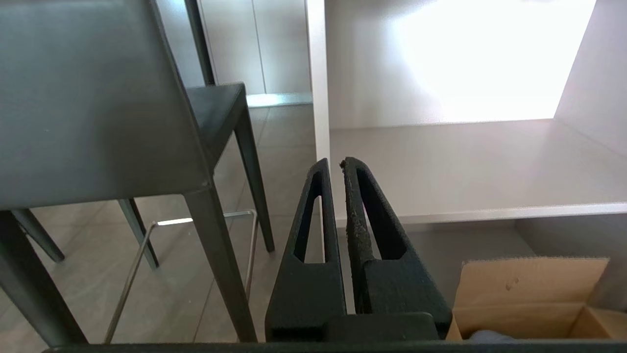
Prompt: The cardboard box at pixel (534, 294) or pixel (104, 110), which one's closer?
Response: pixel (104, 110)

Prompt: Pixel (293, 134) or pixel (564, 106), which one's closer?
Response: pixel (564, 106)

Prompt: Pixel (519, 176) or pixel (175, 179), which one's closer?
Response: pixel (175, 179)

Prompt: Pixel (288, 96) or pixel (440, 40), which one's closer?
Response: pixel (440, 40)

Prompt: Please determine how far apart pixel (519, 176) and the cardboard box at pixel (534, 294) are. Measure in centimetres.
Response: 22 cm

